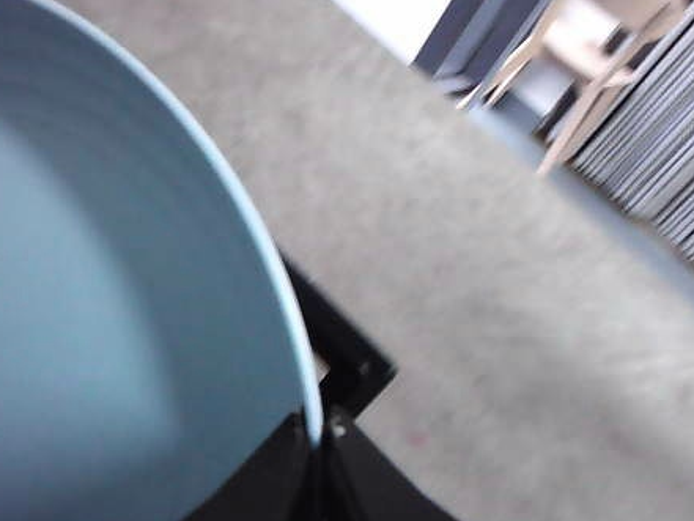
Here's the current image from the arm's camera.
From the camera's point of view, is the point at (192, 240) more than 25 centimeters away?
nope
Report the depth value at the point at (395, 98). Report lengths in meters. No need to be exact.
0.76
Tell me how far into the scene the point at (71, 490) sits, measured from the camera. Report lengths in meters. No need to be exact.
0.16
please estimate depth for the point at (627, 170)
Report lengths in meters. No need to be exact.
3.17
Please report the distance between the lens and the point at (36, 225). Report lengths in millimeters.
160
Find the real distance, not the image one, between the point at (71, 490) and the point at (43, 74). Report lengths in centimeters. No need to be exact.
9
